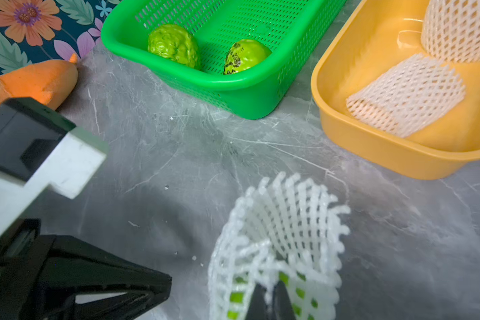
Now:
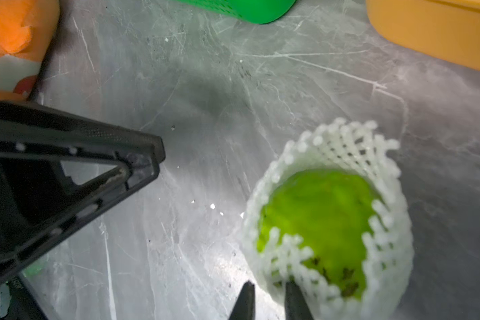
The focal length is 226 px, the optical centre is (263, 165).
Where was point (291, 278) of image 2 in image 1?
moved
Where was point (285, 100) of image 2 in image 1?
[263, 174]
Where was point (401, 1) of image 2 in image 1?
[338, 124]
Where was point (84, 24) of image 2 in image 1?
[97, 95]
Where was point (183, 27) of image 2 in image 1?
[187, 111]
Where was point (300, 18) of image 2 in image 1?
[277, 120]
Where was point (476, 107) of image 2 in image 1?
[390, 192]
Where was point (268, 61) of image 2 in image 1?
[252, 145]
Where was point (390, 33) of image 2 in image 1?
[335, 140]
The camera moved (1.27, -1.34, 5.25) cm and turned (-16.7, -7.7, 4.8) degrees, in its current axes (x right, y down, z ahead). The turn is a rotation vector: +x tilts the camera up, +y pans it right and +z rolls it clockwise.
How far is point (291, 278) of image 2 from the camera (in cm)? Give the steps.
Match in image 1: it moved, so can't triangulate
Depth by eye: about 9.0 cm
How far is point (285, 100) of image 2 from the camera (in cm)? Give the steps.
Match in image 1: (263, 174)
Lens distortion: small
Corrected for the turn = (263, 174) rotated by (16.7, 7.7, -4.8) degrees = (292, 105)
Shift in x = 292 - 285 = 7 px, too small to triangulate
Depth by eye: about 19.5 cm
